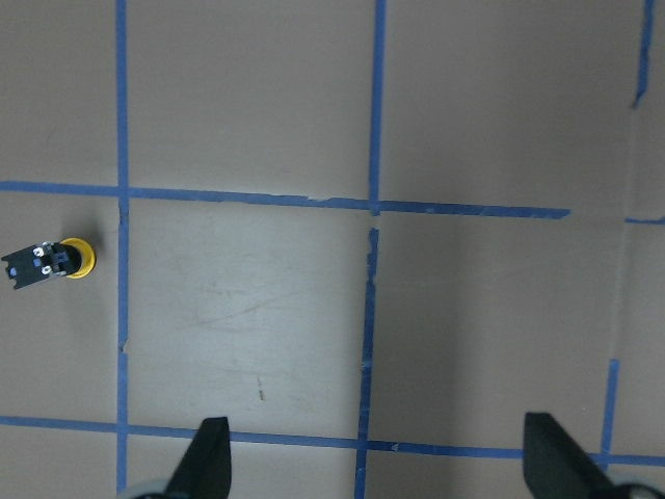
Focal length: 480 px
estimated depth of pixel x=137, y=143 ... 457 mm.
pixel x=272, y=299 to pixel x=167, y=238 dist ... 117 mm.
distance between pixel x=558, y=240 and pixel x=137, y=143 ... 411 mm.
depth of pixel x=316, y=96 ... 450 mm.
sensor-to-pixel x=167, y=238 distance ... 466 mm.
